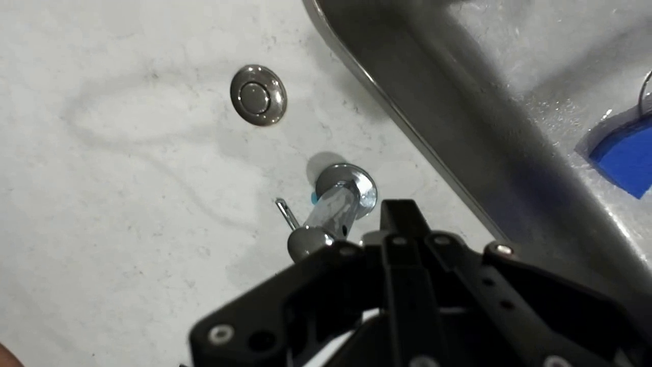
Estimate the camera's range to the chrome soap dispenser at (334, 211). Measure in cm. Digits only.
25
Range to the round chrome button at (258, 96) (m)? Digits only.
0.28
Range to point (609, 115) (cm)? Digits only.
45
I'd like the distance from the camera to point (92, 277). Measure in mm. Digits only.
457
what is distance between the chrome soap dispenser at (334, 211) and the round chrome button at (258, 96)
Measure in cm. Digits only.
11
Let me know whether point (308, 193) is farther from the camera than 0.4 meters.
no
